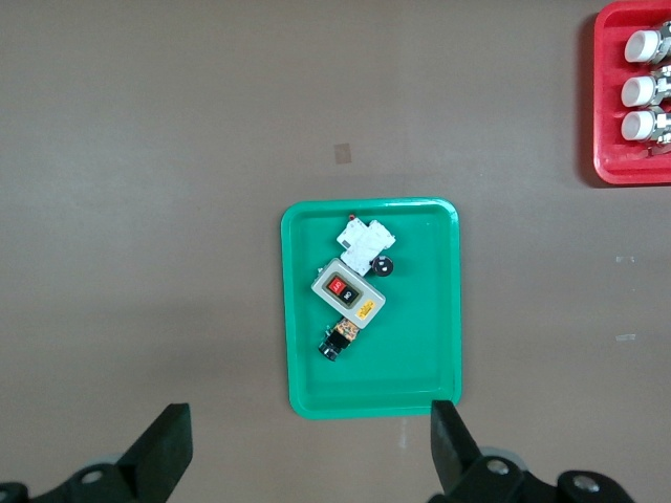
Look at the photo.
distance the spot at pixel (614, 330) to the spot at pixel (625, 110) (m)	0.344
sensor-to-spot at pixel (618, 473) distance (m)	0.666
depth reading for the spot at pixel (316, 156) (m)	0.617
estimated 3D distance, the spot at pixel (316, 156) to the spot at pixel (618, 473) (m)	0.712
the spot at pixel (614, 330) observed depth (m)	0.647
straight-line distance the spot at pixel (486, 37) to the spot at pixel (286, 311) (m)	0.511
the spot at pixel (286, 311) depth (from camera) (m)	0.606
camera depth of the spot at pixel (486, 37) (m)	0.608
